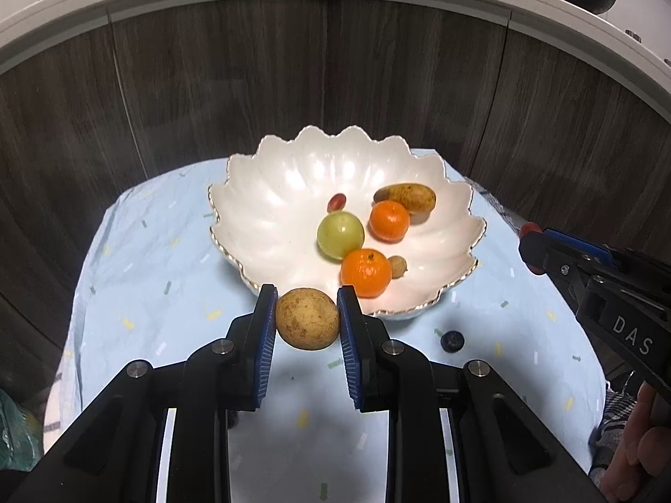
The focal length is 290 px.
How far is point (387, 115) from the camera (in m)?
0.559
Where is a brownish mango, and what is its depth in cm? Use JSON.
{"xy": [405, 197], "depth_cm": 31.2}
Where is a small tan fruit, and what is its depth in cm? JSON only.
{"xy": [397, 266], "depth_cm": 27.0}
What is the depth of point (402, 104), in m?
0.516
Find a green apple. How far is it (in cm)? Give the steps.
Location: (340, 236)
Endpoints: (318, 249), (359, 220)
Apparent span = √((359 - 318)² + (249 - 220)²) = 50 px
Actual span ≈ 5.0 cm
Distance = focal length × actual span / apparent span = 290 × 5.0 / 50 = 29.0 cm
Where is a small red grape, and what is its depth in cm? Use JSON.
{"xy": [336, 202], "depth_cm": 34.6}
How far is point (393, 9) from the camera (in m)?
0.411
